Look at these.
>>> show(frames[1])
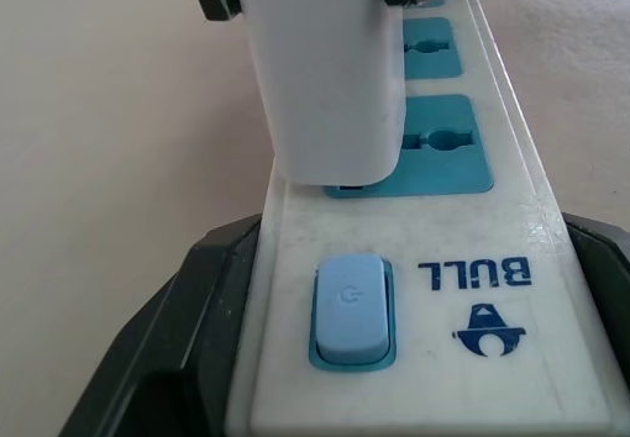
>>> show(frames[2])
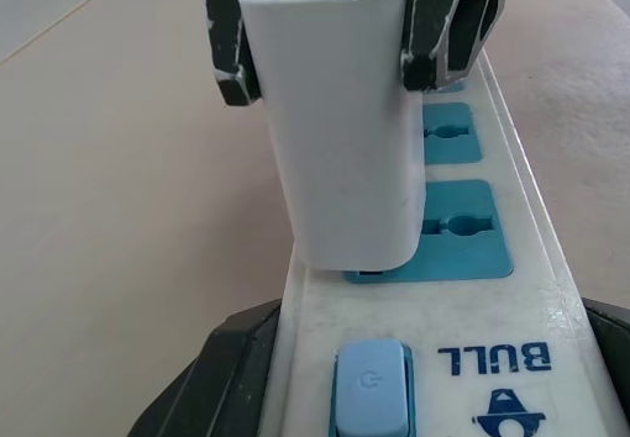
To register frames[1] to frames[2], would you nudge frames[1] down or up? Down
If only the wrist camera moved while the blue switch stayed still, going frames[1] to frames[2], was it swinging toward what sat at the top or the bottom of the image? The top
